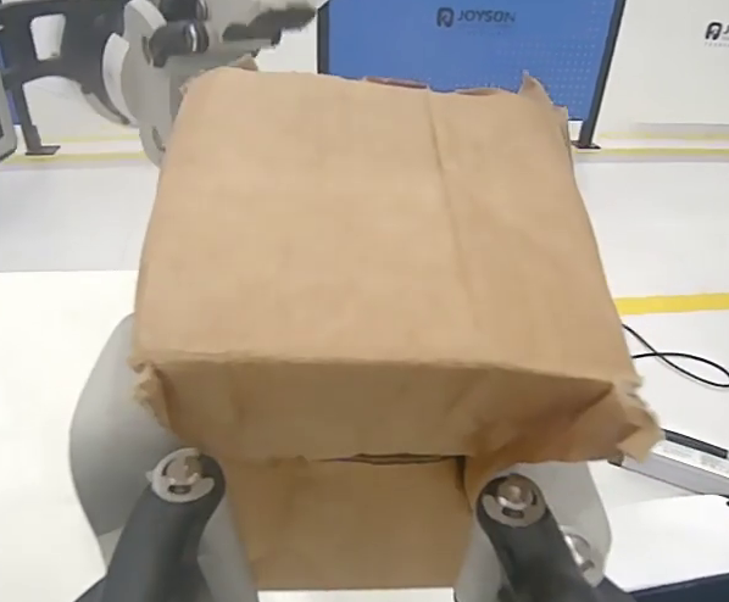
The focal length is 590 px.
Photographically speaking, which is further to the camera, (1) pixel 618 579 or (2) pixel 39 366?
(1) pixel 618 579

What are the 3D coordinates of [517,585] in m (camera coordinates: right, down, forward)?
(0.022, 0.041, 0.081)

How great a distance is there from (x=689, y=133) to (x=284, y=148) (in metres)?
4.131

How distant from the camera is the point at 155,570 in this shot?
0.248 ft

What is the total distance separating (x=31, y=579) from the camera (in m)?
0.325

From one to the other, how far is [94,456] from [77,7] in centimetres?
25.9

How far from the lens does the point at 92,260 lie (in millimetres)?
1983

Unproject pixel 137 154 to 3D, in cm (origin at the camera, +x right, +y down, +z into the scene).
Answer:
(-112.3, -72.4, 293.0)

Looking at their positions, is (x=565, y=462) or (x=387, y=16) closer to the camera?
(x=565, y=462)

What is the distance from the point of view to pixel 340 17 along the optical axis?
287.7 cm

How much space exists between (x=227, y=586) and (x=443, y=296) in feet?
0.194

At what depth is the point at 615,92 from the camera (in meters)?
3.349

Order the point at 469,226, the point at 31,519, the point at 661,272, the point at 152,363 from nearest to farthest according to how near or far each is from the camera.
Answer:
the point at 152,363
the point at 469,226
the point at 31,519
the point at 661,272

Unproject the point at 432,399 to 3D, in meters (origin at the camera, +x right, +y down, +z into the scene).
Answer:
(0.010, 0.015, 0.090)

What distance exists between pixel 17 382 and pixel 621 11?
340.7cm

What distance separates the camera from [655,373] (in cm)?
158.5

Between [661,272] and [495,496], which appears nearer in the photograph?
[495,496]

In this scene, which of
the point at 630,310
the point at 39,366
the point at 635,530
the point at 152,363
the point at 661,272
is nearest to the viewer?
the point at 152,363

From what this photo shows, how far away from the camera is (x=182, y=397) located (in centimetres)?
8.7

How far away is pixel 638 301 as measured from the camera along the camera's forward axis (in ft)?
6.291

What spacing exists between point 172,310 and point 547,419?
0.204ft

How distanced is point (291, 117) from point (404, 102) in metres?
0.024

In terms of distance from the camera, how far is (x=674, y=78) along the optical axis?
10.982 feet
